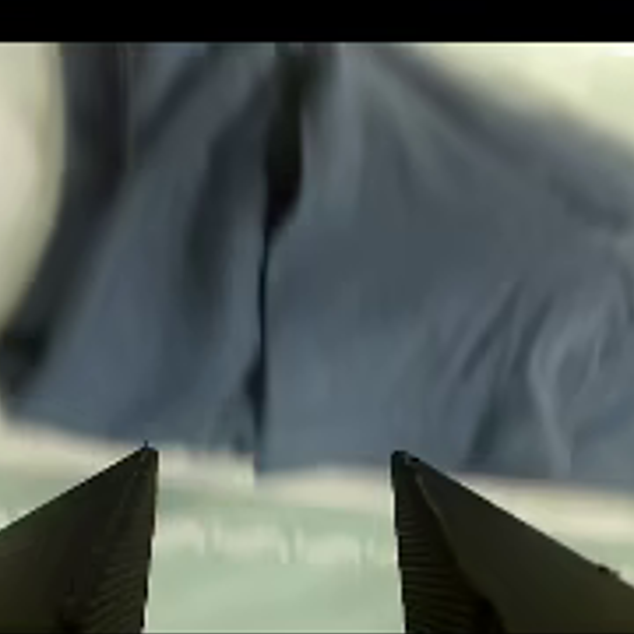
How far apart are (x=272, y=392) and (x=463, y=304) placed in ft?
0.32

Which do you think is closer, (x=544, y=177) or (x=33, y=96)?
(x=33, y=96)

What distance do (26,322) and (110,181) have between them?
0.05 meters

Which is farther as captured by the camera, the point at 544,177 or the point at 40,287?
the point at 544,177

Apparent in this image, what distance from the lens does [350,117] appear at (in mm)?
333

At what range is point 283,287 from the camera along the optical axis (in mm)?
316

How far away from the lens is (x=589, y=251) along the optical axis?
0.40 meters

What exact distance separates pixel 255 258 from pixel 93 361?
2.74 inches

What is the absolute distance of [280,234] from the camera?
0.31m

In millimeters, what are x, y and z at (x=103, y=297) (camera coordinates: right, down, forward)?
(-70, -6, 279)

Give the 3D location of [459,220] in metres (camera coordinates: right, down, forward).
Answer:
(0.060, -0.041, 0.361)

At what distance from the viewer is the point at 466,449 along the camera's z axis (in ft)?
1.20

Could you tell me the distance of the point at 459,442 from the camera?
0.36m

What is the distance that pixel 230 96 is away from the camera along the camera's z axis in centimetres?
30.0

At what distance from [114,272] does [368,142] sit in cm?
11.7

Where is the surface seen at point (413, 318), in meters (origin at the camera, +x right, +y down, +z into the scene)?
(0.040, 0.001, 0.349)

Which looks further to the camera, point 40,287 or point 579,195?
point 579,195

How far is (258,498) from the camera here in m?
0.31

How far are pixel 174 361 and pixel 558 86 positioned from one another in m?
0.22

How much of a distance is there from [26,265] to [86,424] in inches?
2.17

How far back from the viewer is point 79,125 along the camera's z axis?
0.907 feet
